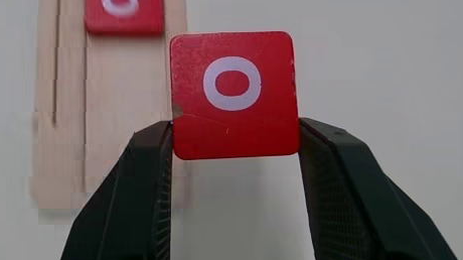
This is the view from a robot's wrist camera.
- the red tile at (x=234, y=80) - width: 29 millimeters.
- camera-to-red tile at (x=234, y=80) distance: 95 millimeters.
